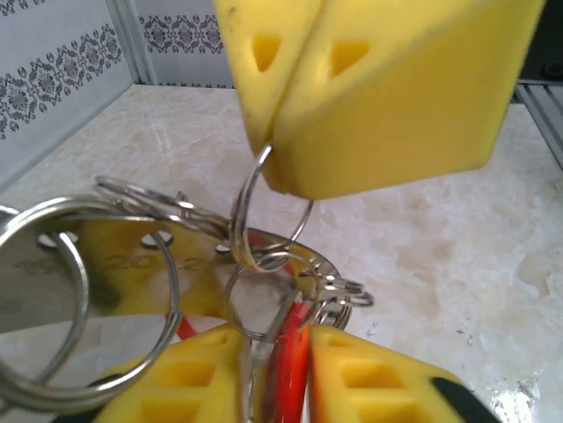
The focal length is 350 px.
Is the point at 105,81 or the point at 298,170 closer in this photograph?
the point at 298,170

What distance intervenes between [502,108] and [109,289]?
0.285 feet

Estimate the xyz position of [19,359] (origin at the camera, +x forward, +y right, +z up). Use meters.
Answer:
(0.289, -0.216, -0.122)

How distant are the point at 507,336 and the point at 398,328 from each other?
0.086 m

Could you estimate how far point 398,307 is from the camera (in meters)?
0.301

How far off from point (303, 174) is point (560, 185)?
48.4cm

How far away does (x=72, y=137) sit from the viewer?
21.96 inches

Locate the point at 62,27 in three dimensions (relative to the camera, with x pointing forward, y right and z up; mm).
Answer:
(568, -354, 310)

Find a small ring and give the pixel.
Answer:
[240, 207]

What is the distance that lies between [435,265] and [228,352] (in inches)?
12.03

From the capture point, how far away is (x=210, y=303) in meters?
0.099

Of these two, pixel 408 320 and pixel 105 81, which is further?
pixel 105 81

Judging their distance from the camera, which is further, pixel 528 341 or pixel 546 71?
pixel 528 341

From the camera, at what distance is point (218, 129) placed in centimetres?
54.5

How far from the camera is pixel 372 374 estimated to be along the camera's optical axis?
0.072 metres

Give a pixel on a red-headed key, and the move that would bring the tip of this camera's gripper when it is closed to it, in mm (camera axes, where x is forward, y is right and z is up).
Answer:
(292, 374), offset (-17, 3, -2)

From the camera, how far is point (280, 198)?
0.415 meters

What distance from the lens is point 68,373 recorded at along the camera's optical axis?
10.92 inches

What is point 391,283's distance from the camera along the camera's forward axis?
0.320 meters
